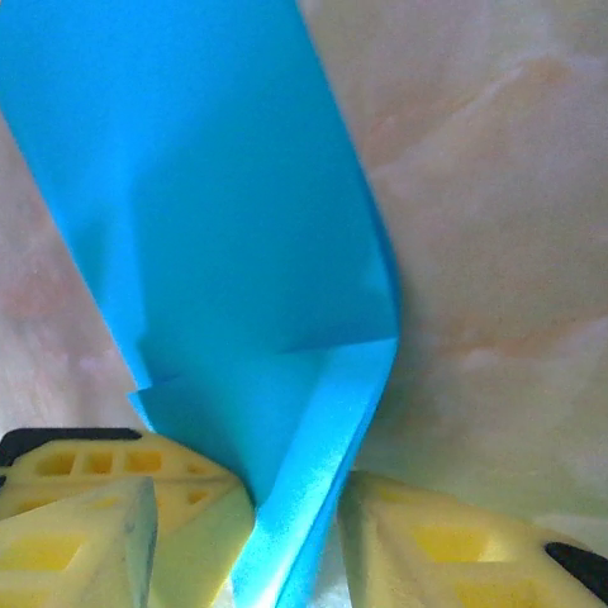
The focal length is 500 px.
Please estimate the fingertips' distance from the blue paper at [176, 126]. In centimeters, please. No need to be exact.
8 cm, roughly.
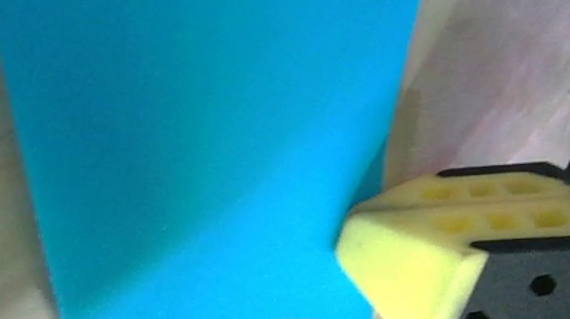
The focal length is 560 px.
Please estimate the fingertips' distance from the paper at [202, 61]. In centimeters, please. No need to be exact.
5 cm, roughly.
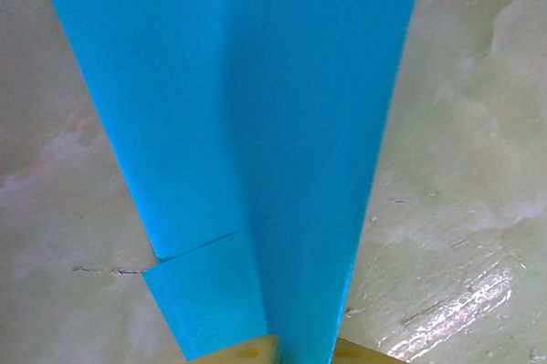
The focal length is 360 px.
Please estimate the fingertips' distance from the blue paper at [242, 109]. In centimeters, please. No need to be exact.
6 cm, roughly.
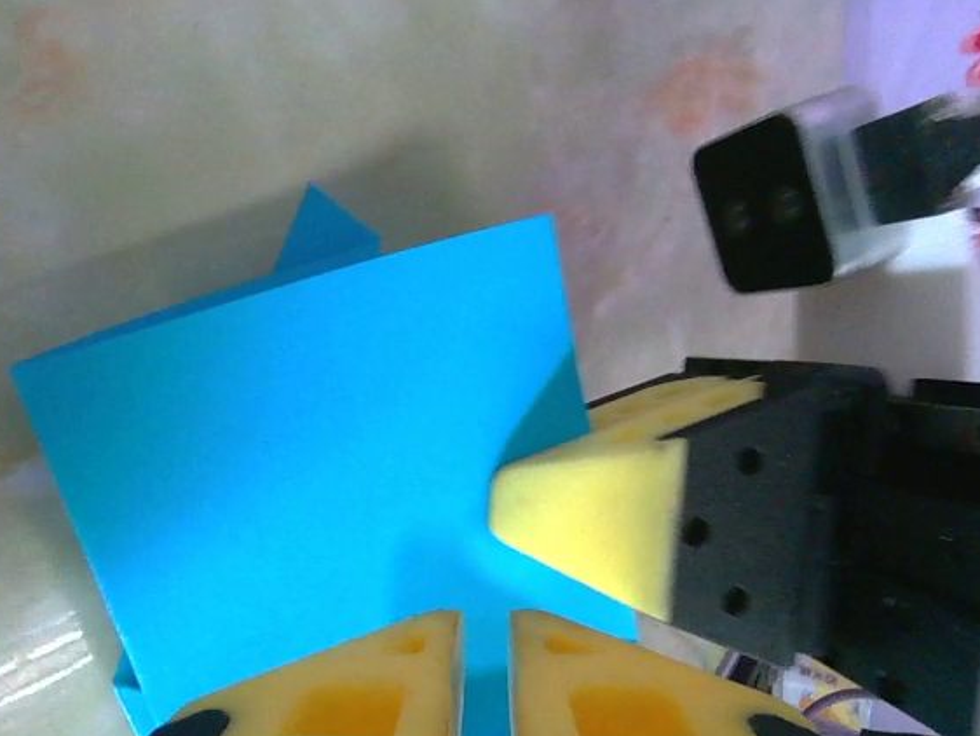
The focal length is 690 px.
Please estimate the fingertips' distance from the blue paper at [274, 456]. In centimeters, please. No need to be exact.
4 cm, roughly.
